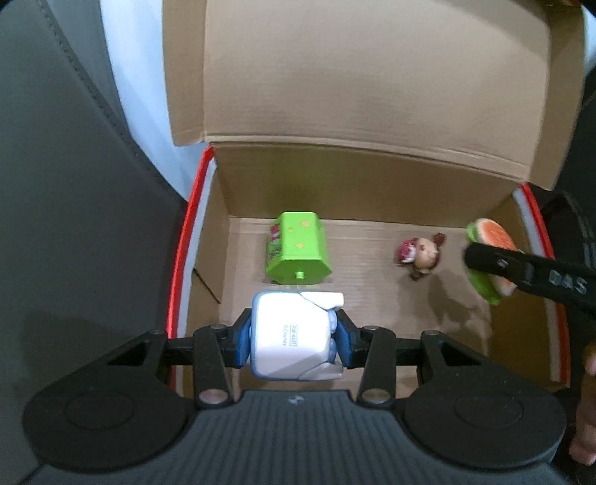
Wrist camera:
(1) For this image, is pixel (94, 254) less than 0.2 m away from the camera?
Solution: yes
(2) Can you tell how far pixel (98, 259) is from the camera (m)?
Solution: 0.146 m
(3) In the actual world, pixel (94, 254) is how far from pixel (98, 259) (m)?
Solution: 0.004 m
(4) Estimate the distance that separates pixel (177, 88) and pixel (458, 246). Measure in m.
Solution: 0.332 m
(5) From where this photo was taken, how far away is pixel (307, 334) (m)?
Solution: 0.124 m
